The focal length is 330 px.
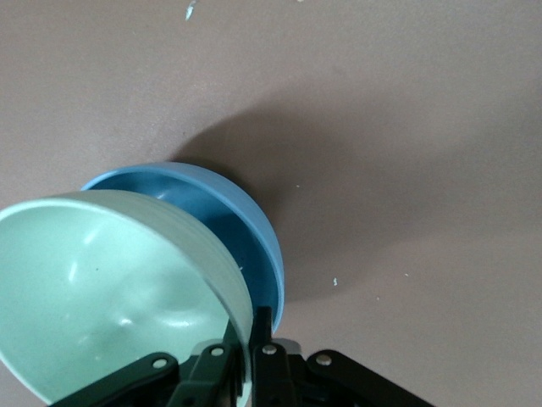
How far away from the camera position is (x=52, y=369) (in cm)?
16.2

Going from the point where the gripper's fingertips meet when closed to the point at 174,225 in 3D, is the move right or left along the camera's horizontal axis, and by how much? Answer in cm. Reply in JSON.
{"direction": "left", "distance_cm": 2.6}

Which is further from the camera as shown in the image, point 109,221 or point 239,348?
point 109,221

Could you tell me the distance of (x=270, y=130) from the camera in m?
0.190

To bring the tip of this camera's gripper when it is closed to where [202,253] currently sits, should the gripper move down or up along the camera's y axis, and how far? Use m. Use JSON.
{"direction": "up", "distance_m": 0.042}

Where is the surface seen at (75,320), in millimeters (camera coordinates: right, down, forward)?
(-105, 61, 173)

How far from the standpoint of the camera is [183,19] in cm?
17.5

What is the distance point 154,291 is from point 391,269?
146 millimetres

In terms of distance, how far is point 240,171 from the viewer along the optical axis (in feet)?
0.673

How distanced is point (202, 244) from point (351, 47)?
121 millimetres

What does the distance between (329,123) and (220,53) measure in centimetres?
7.1

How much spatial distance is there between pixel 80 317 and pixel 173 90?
137mm

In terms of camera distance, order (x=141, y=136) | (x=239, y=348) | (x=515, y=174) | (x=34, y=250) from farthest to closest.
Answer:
(x=141, y=136)
(x=515, y=174)
(x=34, y=250)
(x=239, y=348)

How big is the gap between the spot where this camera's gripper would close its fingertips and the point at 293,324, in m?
0.094

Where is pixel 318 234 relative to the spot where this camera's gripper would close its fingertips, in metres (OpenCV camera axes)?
(0.040, -0.041, 0.048)

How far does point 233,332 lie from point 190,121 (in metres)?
0.127

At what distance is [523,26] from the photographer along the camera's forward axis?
14.5cm

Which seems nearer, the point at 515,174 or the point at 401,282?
the point at 515,174

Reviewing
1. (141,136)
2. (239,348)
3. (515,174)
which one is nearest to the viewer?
(239,348)

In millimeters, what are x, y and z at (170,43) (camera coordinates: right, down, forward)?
(-57, -90, 182)

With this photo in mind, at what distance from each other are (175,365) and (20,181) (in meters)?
0.225

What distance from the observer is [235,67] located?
0.180 meters

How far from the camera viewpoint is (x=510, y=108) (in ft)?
0.521

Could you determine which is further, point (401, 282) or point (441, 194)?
point (401, 282)

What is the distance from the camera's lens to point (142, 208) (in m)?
0.122

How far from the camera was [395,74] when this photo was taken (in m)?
0.164

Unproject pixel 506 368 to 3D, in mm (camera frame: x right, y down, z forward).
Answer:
(160, 112, 222)
